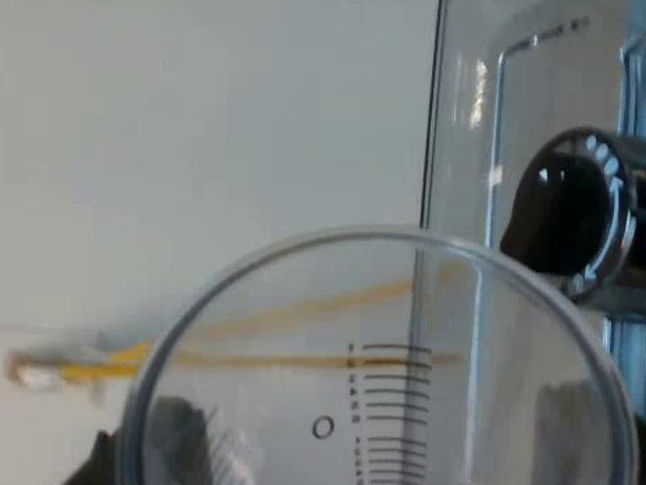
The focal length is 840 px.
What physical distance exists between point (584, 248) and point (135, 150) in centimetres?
74.3

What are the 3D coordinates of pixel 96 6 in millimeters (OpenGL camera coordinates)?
(-213, 223, -817)

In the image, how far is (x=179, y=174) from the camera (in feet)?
2.833

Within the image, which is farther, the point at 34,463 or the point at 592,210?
the point at 34,463

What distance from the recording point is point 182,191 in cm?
86.5

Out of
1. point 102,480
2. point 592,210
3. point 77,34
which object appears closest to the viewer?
point 102,480

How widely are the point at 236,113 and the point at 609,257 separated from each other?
0.753 meters

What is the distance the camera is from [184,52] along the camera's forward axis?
2.778ft

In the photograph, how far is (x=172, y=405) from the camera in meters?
0.103

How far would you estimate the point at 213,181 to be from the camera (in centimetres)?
87.4

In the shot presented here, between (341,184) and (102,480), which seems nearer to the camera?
(102,480)

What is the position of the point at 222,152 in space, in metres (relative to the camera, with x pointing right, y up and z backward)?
(-0.103, 0.093, -0.873)

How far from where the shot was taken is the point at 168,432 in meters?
0.102

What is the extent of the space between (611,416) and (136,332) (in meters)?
0.793

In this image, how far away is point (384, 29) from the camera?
886mm

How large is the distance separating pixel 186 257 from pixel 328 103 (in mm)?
218

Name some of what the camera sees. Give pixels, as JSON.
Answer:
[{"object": "measuring glass", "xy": [373, 402]}]

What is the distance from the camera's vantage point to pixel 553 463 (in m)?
0.109
